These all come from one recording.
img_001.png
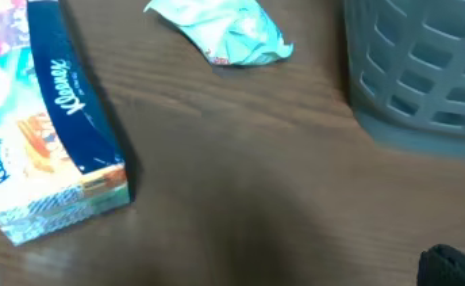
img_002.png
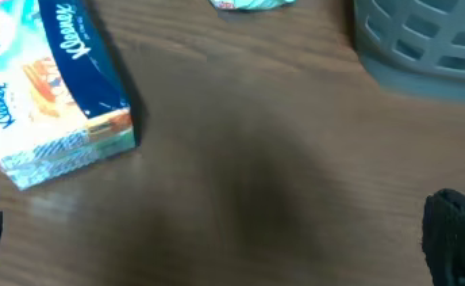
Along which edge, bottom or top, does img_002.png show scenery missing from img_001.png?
bottom
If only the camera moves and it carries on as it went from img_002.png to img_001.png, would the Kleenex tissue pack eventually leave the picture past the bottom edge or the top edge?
the bottom edge
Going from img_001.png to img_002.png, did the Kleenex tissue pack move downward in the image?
no
